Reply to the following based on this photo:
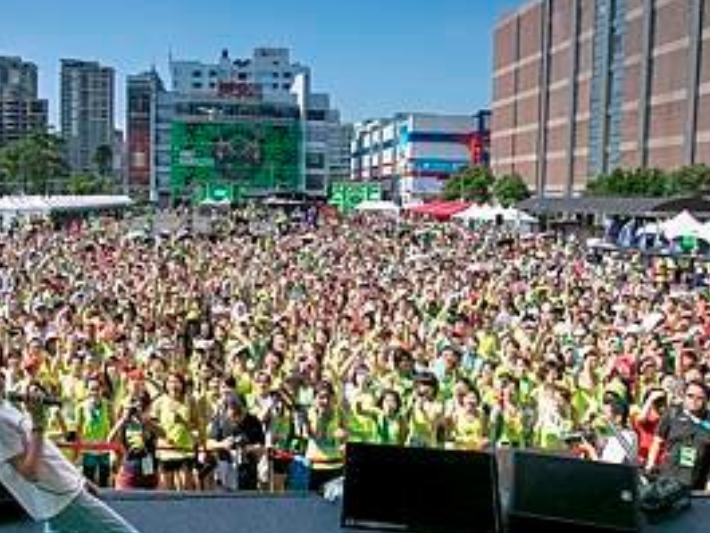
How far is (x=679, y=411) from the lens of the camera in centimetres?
831

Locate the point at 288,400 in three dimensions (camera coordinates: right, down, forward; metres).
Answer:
(-0.75, 1.44, 8.63)

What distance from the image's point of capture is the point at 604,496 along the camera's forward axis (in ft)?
19.8

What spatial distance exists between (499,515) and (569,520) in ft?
1.65

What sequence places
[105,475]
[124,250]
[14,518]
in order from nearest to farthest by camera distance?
[14,518]
[105,475]
[124,250]

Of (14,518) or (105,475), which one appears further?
(105,475)

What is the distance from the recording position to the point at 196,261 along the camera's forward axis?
85.1 ft

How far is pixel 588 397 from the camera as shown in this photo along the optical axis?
1021 centimetres

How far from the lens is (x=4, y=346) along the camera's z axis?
10.9 m

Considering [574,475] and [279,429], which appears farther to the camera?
[279,429]

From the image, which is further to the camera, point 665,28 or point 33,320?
point 665,28

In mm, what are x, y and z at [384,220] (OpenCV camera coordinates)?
(1775, -3238, 58690)

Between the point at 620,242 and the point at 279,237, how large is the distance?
1771 centimetres

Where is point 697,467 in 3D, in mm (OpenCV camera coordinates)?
(3013, 1818, 7880)

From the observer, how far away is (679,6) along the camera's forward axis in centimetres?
5921

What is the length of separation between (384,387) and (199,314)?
20.7ft

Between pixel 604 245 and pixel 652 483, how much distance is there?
3454 cm

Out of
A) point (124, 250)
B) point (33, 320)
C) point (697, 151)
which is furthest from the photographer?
point (697, 151)

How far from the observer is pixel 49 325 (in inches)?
498

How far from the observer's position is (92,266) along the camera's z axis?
22190 mm

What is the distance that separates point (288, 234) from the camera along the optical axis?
41848mm

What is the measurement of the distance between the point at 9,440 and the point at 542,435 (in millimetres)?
6724

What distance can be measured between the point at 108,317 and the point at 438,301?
724 cm
